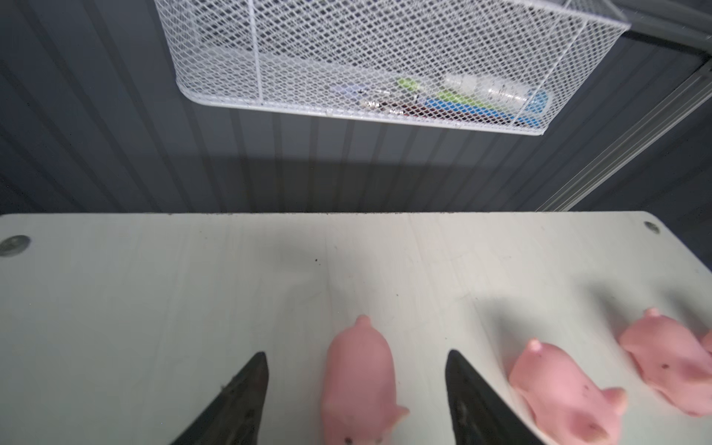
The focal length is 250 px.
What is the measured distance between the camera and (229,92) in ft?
0.680

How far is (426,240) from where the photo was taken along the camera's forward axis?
0.176 meters

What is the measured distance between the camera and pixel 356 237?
0.166m

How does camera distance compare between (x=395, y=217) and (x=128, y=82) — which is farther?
(x=128, y=82)

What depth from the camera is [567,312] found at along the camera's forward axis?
164 millimetres

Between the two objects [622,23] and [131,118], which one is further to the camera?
[131,118]

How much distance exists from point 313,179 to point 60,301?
0.381 metres

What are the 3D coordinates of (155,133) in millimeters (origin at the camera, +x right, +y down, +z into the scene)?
(-286, -118, 354)

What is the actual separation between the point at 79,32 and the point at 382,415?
0.423m

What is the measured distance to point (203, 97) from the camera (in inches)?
8.09

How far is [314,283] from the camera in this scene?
143 millimetres

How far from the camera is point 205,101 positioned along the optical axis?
20.7cm

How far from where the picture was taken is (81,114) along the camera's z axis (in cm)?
31.9

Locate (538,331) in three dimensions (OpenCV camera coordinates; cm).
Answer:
(11.1, 6.2, 15.3)

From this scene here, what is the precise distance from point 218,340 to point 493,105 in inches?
12.74

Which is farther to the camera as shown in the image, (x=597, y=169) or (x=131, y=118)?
(x=597, y=169)

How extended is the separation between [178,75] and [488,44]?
27.9 cm

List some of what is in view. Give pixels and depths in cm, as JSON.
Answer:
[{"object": "smooth pink pig", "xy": [358, 388], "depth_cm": 9.5}]
